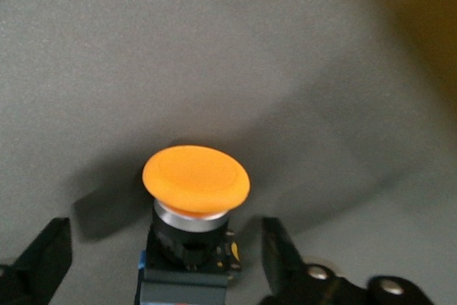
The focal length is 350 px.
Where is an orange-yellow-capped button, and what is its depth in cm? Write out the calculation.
Position in the image: (196, 180)
Opposite edges: (143, 181), (249, 181)
Span in pixels = 249 - 143 = 106 px
Physical span ≈ 3.7 cm
Depth = focal length × physical span / span in pixels = 350 × 3.7 / 106 = 12.2 cm
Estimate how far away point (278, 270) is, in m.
0.121
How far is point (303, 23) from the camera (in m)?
0.131
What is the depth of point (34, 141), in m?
0.140
